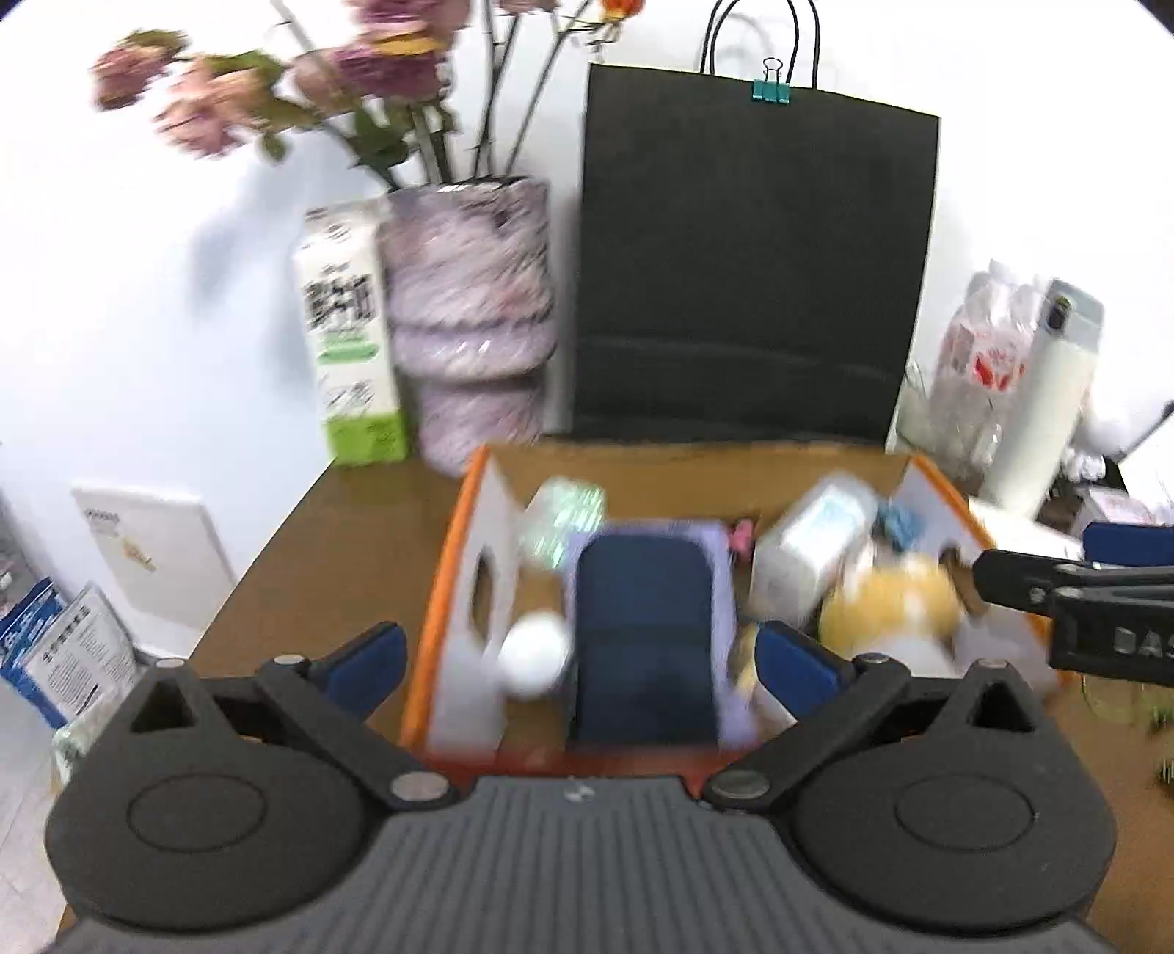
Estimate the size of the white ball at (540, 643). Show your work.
Actual span ~ 5.2 cm
Endpoints: (514, 697), (556, 612)
Span in pixels = sqrt((556 - 514)**2 + (697 - 612)**2) = 95 px
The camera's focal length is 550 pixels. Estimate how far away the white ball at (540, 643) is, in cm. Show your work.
Distance = focal length * actual span / span in pixels = 550 * 5.2 / 95 = 30.1 cm
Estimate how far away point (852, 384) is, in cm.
37.9
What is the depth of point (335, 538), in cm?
39.8
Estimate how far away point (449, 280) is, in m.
0.360
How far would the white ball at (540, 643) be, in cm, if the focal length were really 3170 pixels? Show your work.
Distance = focal length * actual span / span in pixels = 3170 * 5.2 / 95 = 173.5 cm
